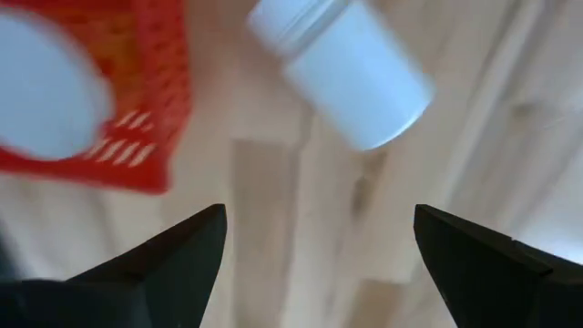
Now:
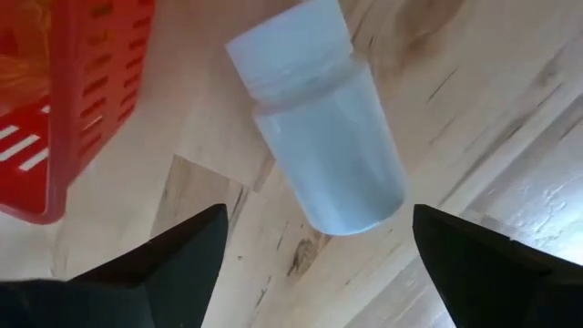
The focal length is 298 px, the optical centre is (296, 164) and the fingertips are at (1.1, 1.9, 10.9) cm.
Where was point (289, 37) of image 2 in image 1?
out of view
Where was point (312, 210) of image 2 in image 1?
[350, 131]
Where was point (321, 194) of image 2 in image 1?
[352, 113]
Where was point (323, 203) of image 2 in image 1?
[357, 121]
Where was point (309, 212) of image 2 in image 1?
[349, 136]
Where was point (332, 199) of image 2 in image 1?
[362, 113]
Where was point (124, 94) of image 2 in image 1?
[183, 94]
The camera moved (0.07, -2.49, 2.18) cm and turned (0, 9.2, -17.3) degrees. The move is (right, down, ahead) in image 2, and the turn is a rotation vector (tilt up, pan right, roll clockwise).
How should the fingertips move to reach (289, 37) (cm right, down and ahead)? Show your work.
Match in image 1: out of view, so can't triangulate
Depth by eye ≈ 7.8 cm
Right of the camera = (x - centre x) · depth / focal length = (289 - 296) · 7.8 / 298 = -0.2 cm
Down from the camera = (y - centre y) · depth / focal length = (37 - 164) · 7.8 / 298 = -3.3 cm
From the fingertips = (right, down, depth) - fingertips = (-0.2, -3.3, 7.8) - (1.1, 1.9, 10.9) = (-1.3, -5.2, -3.1) cm
Between the fingers? no
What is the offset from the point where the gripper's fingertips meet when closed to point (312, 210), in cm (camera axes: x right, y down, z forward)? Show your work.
Match in image 1: (350, 131)
Lens distortion: small
Without the rotation = (350, 131) rotated by (0, -9.2, 17.3) degrees = (309, 142)
Shift in y = 142 - 210 = -68 px
Pixels from centre = 142 - 164 = -22 px
Depth = (focal length · move down - pixels from centre · move ahead) / shift = (298 · (-2.49) - (-22) · 2.18) / (-68) = (-742.02 - (-47.96)) / (-68) = -694.06 / (-68) = 10.2 cm
Right of the camera = (x - centre x) · depth / focal length = (312 - 296) · 10.2 / 298 = 0.5 cm
Down from the camera = (y - centre y) · depth / focal length = (210 - 164) · 10.2 / 298 = 1.6 cm
From the fingertips = (right, down, depth) - fingertips = (0.5, 1.6, 10.2) - (1.1, 1.9, 10.9) = (-0.6, -0.3, -0.7) cm
Between the fingers? yes
